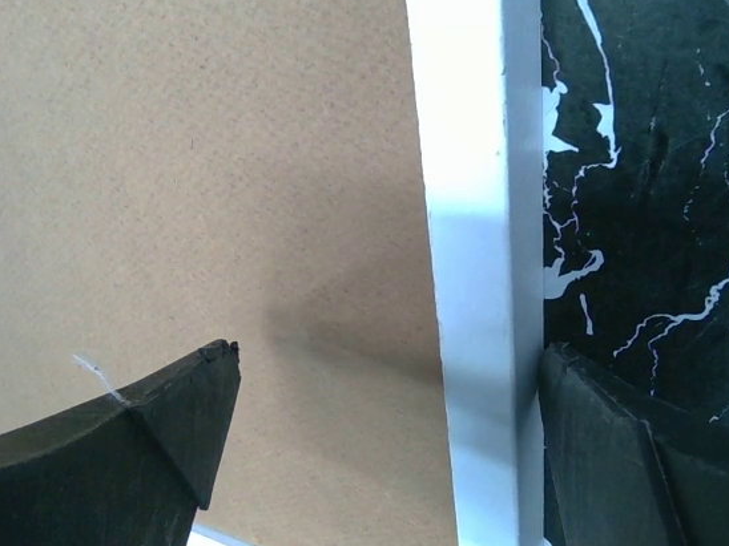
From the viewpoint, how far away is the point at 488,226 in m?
0.115

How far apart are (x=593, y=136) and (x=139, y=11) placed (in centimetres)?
11.4

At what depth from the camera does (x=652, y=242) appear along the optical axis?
0.401ft

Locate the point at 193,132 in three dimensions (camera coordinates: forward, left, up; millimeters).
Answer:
(157, 44, 37)

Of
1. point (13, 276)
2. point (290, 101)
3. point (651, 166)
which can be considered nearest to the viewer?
point (651, 166)

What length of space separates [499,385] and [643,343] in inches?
1.46

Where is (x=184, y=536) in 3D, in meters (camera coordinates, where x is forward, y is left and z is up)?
(0.117, 0.036, -0.053)

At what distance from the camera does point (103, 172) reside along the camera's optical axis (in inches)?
7.14

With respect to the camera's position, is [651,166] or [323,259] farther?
[323,259]

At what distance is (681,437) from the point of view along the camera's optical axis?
3.05 inches

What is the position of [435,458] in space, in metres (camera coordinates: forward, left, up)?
(0.163, -0.021, -0.053)

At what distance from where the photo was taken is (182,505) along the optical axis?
4.52 inches

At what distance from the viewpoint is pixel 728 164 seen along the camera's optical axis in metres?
0.108

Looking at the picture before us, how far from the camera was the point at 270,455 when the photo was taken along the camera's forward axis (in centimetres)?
19.9

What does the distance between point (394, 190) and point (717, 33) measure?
0.235ft

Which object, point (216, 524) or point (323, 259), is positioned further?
point (216, 524)

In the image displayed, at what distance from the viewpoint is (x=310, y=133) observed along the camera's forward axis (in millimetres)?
139

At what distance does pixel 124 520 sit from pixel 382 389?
0.082 m

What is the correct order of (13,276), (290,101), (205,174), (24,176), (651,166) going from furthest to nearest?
(13,276) > (24,176) > (205,174) > (290,101) > (651,166)

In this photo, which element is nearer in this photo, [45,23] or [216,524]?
[45,23]

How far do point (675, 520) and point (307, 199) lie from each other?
0.353 feet

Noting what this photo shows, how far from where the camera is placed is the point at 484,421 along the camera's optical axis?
5.37 inches

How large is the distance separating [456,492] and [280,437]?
67 mm
